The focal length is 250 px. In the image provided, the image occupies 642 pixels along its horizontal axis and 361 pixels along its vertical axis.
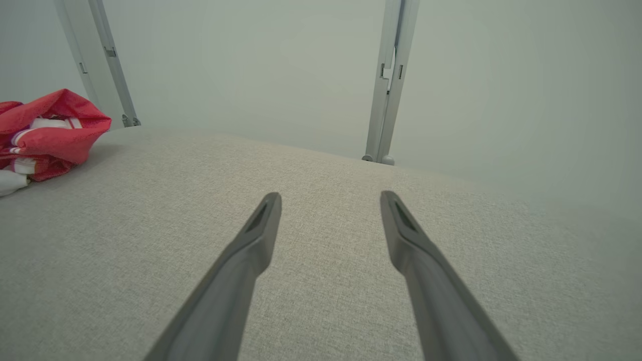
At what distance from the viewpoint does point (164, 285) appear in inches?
8.44

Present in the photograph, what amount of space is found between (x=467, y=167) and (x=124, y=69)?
1261mm

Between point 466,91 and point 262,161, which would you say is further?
point 466,91

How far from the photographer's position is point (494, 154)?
657mm

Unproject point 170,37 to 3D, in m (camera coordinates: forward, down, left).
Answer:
(0.805, -0.471, 0.495)

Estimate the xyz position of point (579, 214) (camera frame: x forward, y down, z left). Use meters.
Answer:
(0.341, 0.052, -0.374)

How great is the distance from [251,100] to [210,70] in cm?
17.0

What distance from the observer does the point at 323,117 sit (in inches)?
30.23

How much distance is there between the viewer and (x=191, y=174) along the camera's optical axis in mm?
369

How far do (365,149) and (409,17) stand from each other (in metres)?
0.360

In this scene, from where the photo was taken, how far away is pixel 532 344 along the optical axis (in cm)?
18.2

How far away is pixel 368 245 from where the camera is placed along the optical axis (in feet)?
0.848

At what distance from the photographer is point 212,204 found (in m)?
0.307

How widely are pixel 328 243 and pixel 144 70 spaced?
3.415 ft

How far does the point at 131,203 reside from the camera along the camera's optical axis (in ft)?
1.006

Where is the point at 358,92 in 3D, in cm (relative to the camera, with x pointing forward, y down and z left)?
(69.8, -24.5, -11.0)

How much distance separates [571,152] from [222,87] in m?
1.014

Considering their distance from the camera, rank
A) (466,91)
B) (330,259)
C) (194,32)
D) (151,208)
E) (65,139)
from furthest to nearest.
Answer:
(194,32) > (466,91) > (65,139) > (151,208) > (330,259)

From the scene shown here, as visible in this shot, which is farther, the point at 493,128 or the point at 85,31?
the point at 85,31

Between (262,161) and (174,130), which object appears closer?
(262,161)

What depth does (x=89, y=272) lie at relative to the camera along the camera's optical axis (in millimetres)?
225

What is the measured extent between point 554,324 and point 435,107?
0.568 m

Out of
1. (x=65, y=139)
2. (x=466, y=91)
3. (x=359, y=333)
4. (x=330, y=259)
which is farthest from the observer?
(x=466, y=91)
